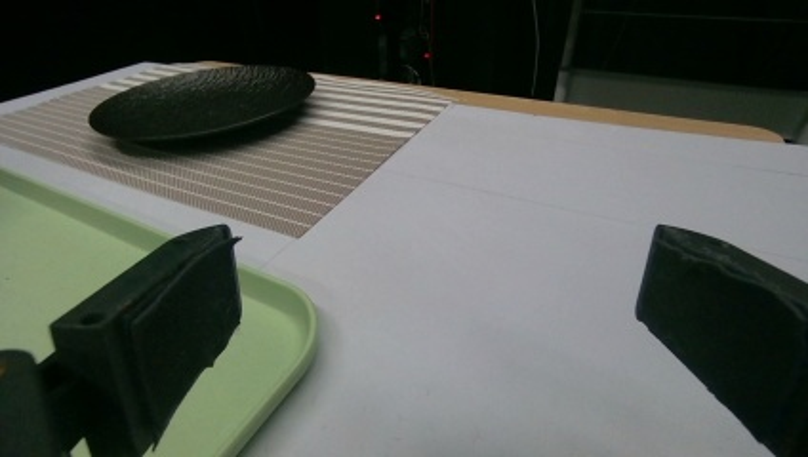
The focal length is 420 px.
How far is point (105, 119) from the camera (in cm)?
37.7
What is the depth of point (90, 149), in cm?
36.7
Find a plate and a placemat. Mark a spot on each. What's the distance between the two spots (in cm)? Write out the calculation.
Plate: at (206, 101), depth ≈ 43.3 cm
Placemat: at (271, 176), depth ≈ 31.2 cm
Offset across the image ≈ 14.2 cm
Depth offset = 43.3 - 31.2 = 12.1 cm
Straight-line distance = √(offset across the image² + depth offset²) = √(14.2² + 12.1²) = 18.7 cm
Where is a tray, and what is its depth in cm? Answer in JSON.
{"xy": [71, 242], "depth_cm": 24.6}
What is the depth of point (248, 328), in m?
0.19
